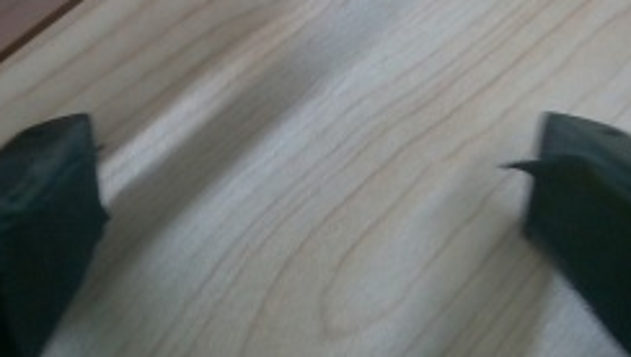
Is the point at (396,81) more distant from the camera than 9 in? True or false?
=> False.
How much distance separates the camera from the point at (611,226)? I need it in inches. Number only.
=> 2.9
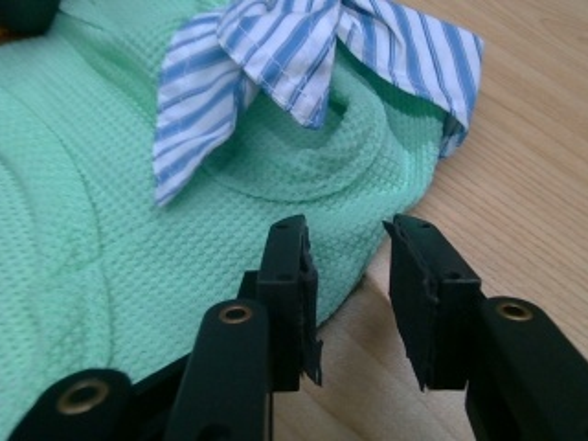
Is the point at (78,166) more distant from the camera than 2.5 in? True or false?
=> True.
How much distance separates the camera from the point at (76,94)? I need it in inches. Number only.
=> 5.4
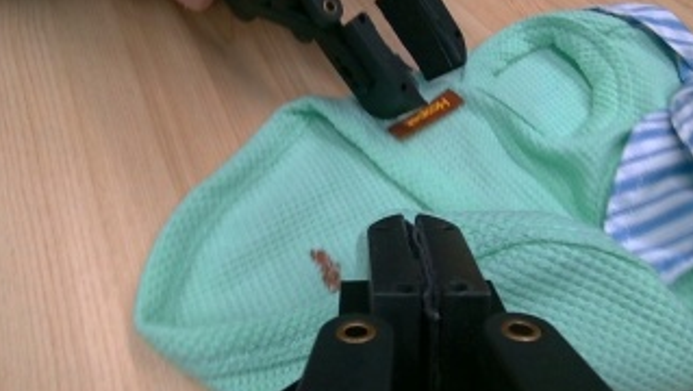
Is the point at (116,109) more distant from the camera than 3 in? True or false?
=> True.
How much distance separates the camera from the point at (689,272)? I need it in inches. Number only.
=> 5.8
